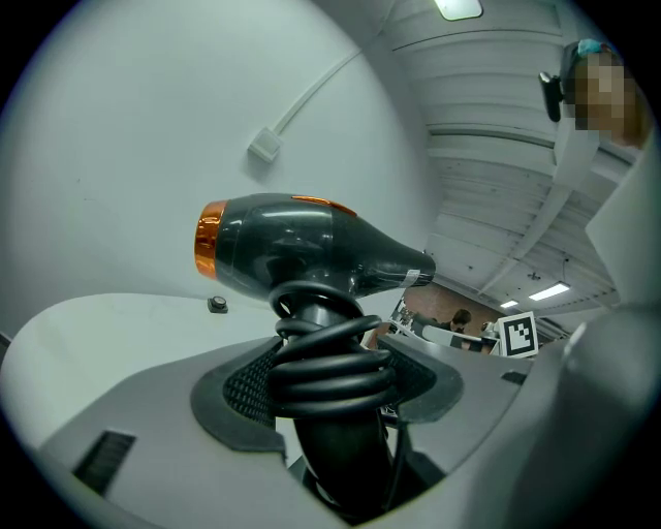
Any idea how far the point at (269, 308) is from the dryer @ (309, 248)? Measure in cm. No need to be exact.
Approximately 67 centimeters
Camera distance of the point at (313, 139)? Measure in cm. No need to be exact.
Approximately 53 centimeters
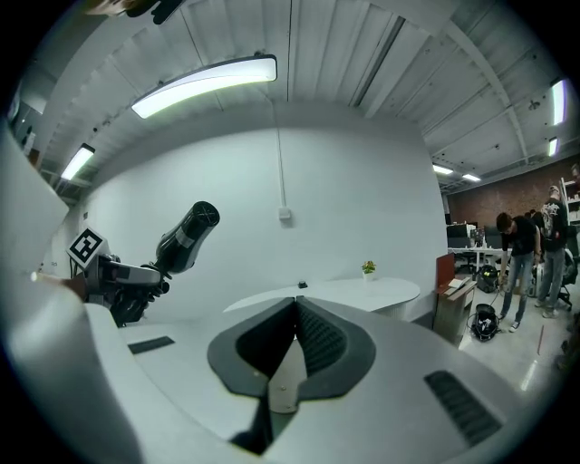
Any idea how far the dryer @ (186, 237) is from the point at (190, 184)? Measure in cm. No need to be exact.
Approximately 125 centimeters
Camera distance of the dryer @ (186, 237)? Measure in cm. No need to be exact.
Approximately 18 centimeters
